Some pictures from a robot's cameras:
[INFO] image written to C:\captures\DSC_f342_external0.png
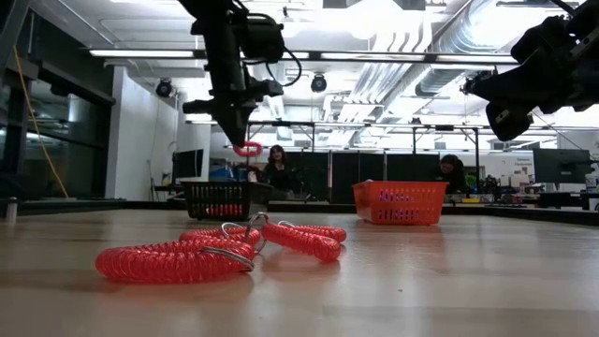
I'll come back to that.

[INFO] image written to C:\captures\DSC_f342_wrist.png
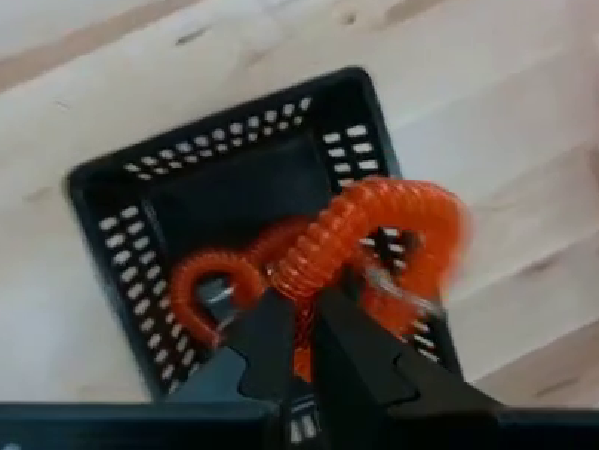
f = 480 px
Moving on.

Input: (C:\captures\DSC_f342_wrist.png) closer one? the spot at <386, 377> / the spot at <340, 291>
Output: the spot at <386, 377>
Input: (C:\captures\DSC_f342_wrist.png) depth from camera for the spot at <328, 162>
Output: about 22.3cm
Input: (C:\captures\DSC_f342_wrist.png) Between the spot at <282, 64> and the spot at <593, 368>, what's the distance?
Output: about 22.7cm
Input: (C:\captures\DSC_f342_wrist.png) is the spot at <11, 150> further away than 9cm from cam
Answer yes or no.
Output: yes
